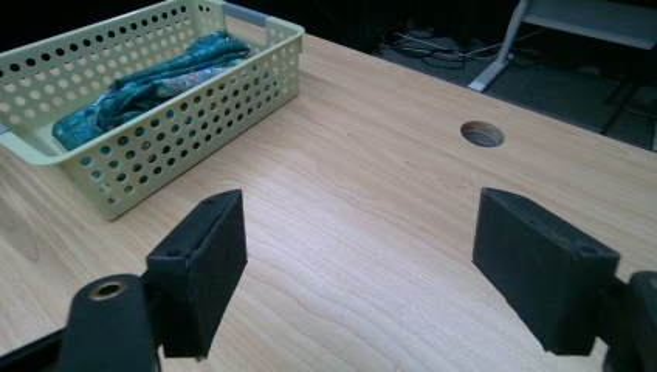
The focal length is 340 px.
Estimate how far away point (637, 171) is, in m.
0.356
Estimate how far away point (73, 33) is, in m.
0.374
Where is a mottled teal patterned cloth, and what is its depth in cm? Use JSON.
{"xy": [144, 89], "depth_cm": 28.9}
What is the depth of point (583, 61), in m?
1.830
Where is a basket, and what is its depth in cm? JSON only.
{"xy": [58, 73], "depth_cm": 37.9}
